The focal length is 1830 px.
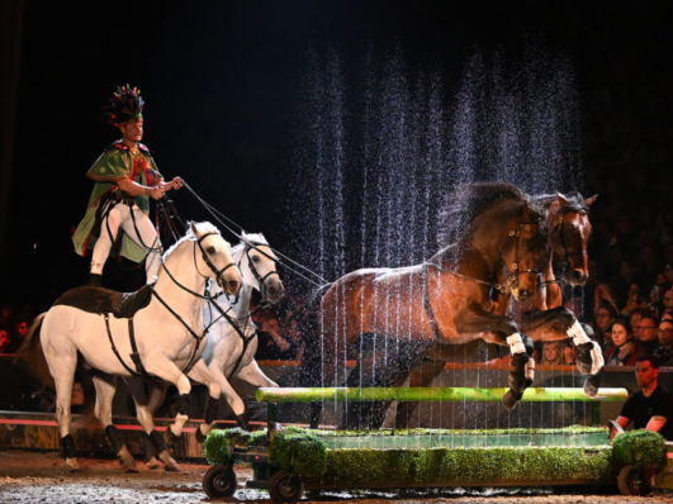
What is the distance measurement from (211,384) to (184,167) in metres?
11.4

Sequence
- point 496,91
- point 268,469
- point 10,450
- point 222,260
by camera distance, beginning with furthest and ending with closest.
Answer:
1. point 496,91
2. point 10,450
3. point 222,260
4. point 268,469

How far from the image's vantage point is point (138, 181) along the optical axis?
1558 centimetres

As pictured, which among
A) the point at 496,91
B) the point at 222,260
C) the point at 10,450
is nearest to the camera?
the point at 222,260

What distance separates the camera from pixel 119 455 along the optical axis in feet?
49.7

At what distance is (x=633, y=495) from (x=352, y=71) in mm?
12663

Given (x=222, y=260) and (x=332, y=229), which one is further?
(x=332, y=229)

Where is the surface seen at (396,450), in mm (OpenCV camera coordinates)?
(377, 1257, 11574)

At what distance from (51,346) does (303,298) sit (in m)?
7.10

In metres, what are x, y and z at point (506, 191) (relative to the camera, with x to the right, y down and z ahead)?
(1.24, -0.44, 13.34)

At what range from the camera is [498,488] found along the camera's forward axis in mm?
12532

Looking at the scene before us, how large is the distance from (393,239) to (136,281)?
3866 mm

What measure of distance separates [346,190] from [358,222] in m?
0.50

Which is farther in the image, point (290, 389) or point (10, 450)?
point (10, 450)

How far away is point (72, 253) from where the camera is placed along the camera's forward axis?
2557 centimetres

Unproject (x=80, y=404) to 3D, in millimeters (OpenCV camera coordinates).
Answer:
(-2574, 1536, 18415)

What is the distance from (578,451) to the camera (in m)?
12.4

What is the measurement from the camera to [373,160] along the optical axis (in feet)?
76.8

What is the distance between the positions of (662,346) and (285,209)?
401 inches

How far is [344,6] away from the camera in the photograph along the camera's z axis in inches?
984

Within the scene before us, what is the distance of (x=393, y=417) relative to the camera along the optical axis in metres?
15.2

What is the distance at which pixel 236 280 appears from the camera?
13.3 m

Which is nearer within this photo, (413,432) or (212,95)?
(413,432)
